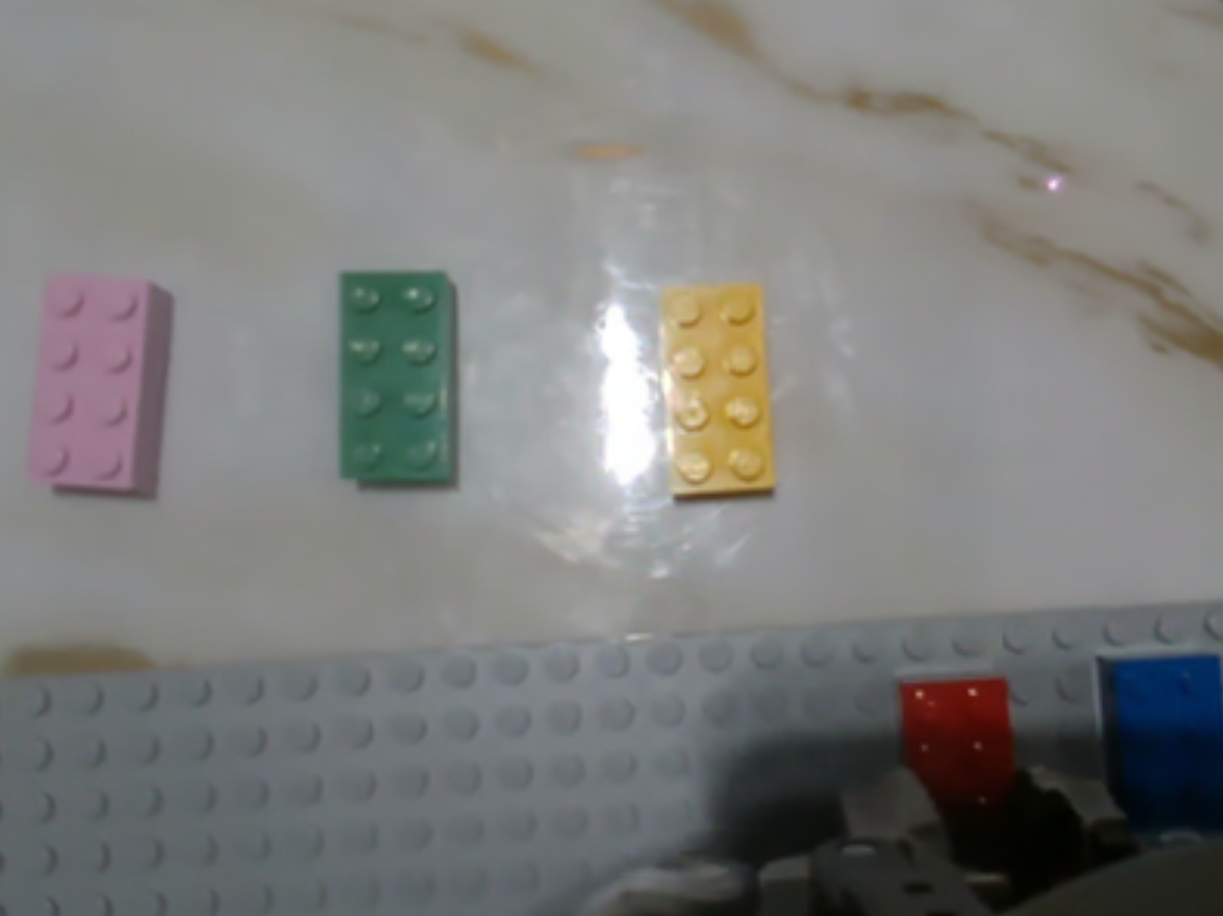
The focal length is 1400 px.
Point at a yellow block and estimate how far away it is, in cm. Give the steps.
Position in the image: (718, 389)
Opposite edges: (711, 288), (724, 495)
Span in pixels = sqrt((724 - 711)^2 + (495 - 288)^2) = 207 px
True span ≈ 3.2 cm
Distance from the camera = focal length * true span / span in pixels = 1400 * 3.2 / 207 = 21.6 cm
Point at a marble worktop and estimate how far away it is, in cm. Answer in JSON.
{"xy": [1016, 119], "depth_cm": 22.8}
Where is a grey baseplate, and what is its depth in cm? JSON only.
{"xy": [178, 833], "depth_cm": 21.3}
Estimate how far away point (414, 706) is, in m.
0.215
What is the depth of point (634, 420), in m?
0.223
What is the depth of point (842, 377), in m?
0.224
